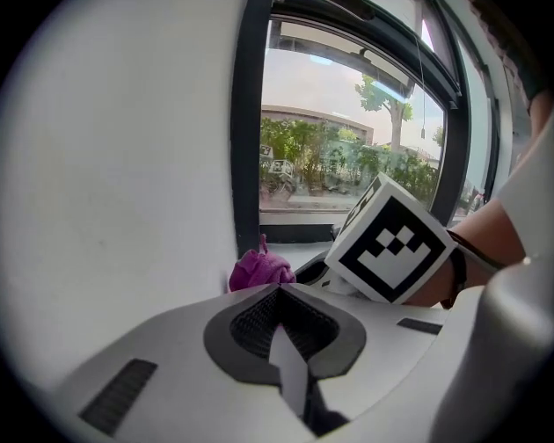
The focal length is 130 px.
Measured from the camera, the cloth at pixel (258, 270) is 0.149m away.
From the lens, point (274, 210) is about 0.374m away.
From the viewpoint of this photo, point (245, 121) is 0.161m away.
